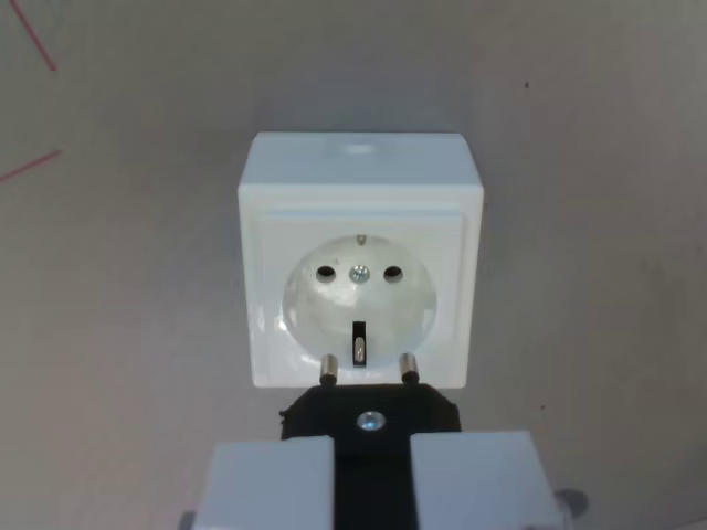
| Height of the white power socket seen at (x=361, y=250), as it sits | 0.05 metres. |
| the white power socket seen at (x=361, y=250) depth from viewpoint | 0.18 metres. |
